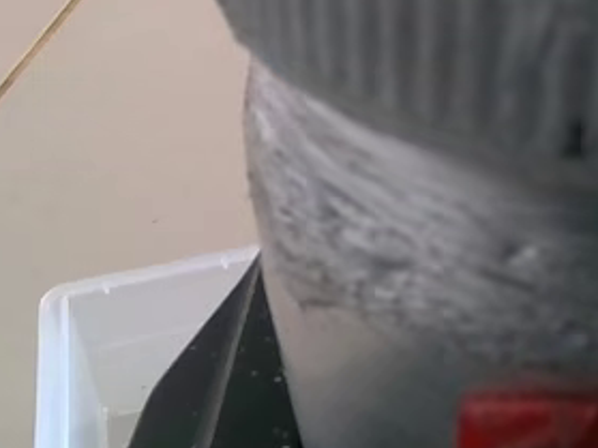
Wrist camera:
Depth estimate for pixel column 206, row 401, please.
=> approx. 6.9 cm
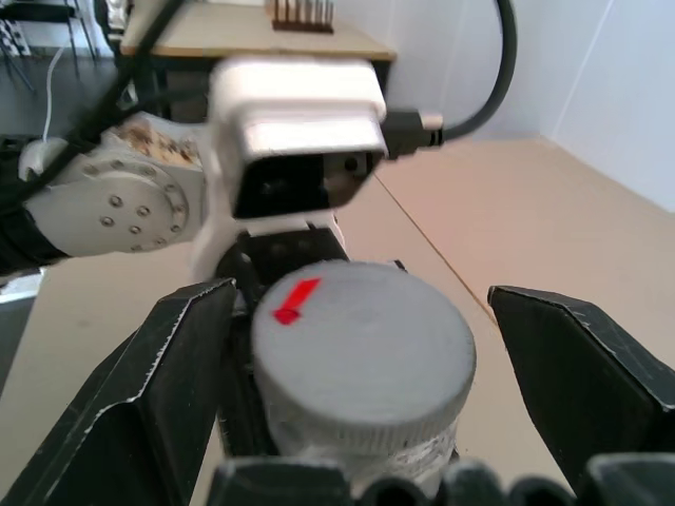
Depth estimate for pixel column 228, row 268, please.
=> approx. 14.6 cm
